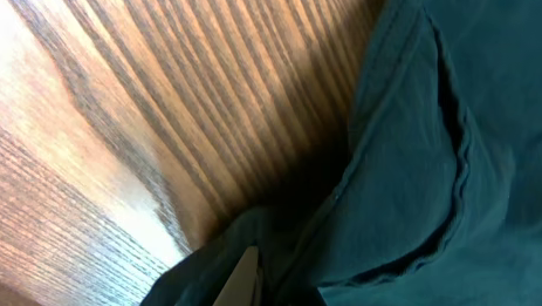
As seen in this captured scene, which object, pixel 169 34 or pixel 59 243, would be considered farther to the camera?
pixel 59 243

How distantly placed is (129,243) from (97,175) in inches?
1.81

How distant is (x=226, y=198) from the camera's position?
214 mm

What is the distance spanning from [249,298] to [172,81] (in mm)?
124

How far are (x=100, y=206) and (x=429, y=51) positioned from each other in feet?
0.609

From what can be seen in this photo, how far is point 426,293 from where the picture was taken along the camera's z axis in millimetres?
260

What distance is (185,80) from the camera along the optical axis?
0.564 ft

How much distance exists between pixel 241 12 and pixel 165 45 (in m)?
0.036

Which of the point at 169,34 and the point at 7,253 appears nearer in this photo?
the point at 169,34

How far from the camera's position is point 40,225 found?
0.186 metres

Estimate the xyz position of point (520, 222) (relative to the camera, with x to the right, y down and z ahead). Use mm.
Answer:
(172, 48, 261)

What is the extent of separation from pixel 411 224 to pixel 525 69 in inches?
4.60

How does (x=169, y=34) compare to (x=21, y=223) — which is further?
(x=21, y=223)

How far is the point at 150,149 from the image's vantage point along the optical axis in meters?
0.184

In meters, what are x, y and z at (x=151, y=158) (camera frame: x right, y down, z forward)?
(-0.058, 0.003, 0.186)

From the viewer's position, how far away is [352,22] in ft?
0.603

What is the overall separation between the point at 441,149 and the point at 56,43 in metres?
0.199

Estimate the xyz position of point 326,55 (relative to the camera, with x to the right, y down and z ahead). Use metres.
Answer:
(0.028, -0.049, 0.188)

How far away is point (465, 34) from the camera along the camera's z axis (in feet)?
0.665

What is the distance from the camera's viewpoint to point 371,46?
0.622ft

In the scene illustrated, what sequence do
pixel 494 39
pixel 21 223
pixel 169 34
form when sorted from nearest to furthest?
pixel 169 34 → pixel 21 223 → pixel 494 39

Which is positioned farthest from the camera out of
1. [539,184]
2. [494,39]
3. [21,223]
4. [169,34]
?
[539,184]

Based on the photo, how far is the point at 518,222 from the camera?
0.261 metres
